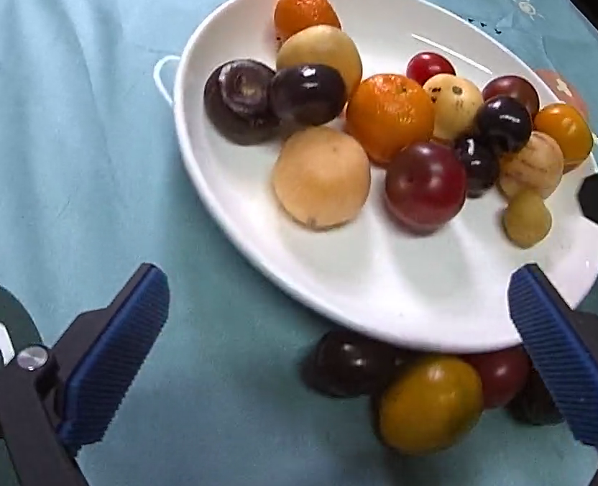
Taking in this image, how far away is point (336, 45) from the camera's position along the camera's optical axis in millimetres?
205

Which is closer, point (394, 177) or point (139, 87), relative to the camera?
point (394, 177)

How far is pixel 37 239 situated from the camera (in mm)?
168

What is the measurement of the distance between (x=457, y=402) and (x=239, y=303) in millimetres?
92

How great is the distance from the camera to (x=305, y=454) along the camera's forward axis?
0.156m

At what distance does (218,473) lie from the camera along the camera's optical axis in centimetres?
14.5

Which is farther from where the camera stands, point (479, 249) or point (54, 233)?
point (479, 249)

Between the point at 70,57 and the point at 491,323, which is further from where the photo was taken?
the point at 70,57

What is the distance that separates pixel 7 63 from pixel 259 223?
18.1cm

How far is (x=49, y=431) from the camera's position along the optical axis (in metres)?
0.061

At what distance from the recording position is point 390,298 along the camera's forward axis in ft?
0.624

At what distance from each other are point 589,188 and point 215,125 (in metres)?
0.165

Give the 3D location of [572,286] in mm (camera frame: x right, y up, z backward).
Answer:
(132, -28, -188)

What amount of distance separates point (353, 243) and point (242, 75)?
96 millimetres

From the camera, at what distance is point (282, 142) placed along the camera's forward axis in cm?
21.8

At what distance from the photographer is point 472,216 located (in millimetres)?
227

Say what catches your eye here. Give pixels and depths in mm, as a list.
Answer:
- red plum [423, 185]: 187 mm
- white plate [453, 298]: 198 mm
- yellow-orange fruit [563, 133]: 225 mm

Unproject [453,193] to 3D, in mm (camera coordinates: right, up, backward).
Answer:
(69, 21, -189)
